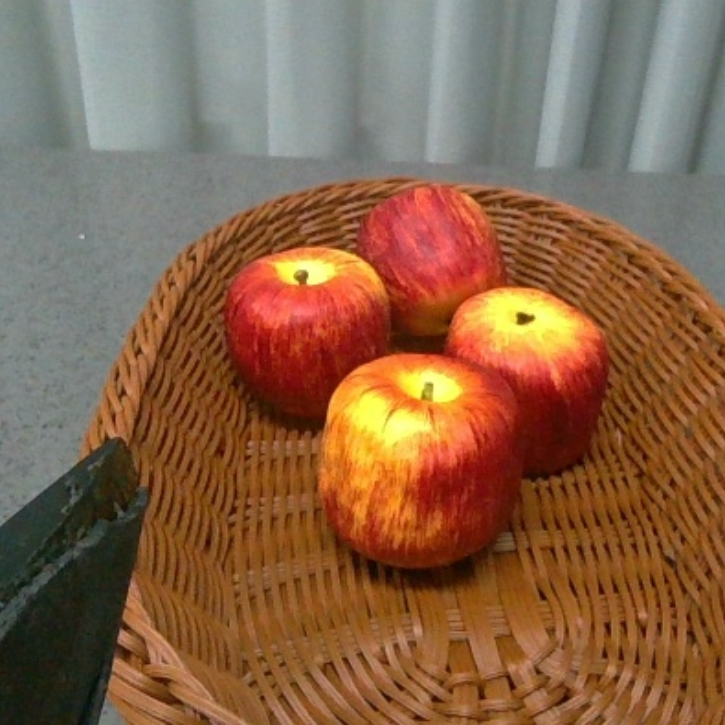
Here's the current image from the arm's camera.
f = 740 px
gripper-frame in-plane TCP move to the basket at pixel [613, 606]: Right: 75 millimetres; down: 143 millimetres.
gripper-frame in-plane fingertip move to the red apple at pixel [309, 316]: Left: 30 millimetres; down: 83 millimetres.
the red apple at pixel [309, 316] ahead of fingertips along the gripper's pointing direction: 170 millimetres.
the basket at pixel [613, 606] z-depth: 243 millimetres.
